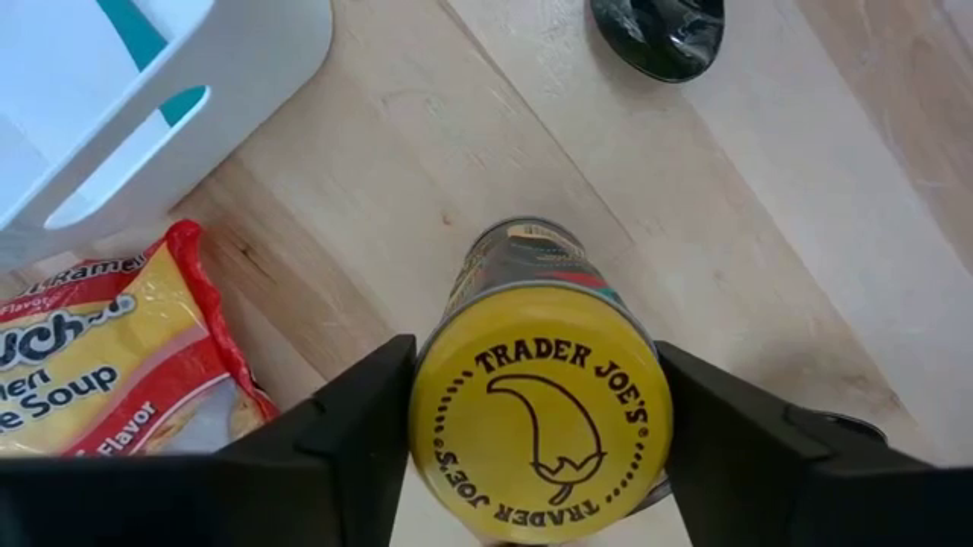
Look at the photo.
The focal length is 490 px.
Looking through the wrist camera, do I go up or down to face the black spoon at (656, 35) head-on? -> up
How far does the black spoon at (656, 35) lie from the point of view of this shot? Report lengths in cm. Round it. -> 15
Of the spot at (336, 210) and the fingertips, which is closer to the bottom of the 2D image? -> the fingertips
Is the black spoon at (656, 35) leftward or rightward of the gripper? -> right
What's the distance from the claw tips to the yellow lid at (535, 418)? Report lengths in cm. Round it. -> 3
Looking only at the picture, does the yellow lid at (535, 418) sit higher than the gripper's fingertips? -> no
